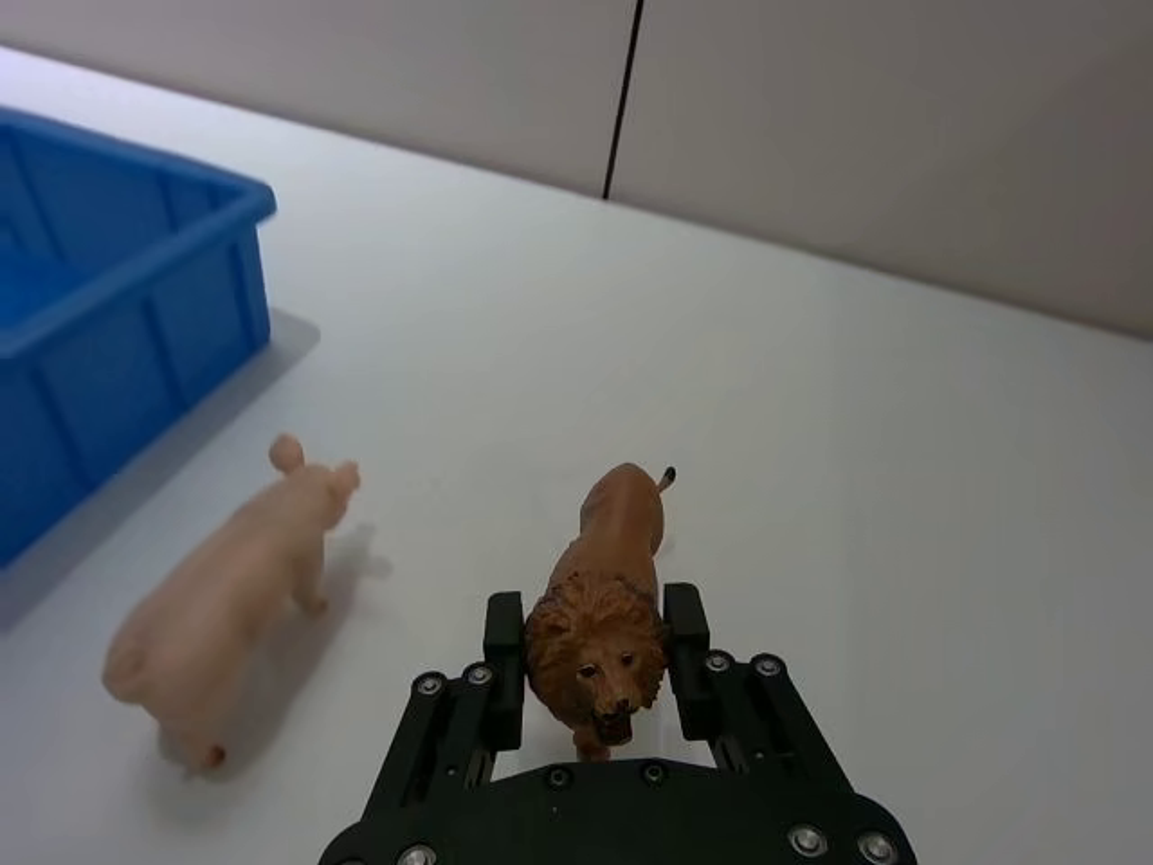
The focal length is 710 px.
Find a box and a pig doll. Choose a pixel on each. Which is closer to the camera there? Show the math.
Box: pixel (134, 307), depth ≈ 23.6 cm
Pig doll: pixel (182, 647), depth ≈ 16.5 cm
Compare the depths: 16.5 < 23.6
Closer: pig doll
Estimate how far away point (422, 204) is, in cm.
44.7
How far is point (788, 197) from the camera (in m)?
0.46
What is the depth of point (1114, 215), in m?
0.41
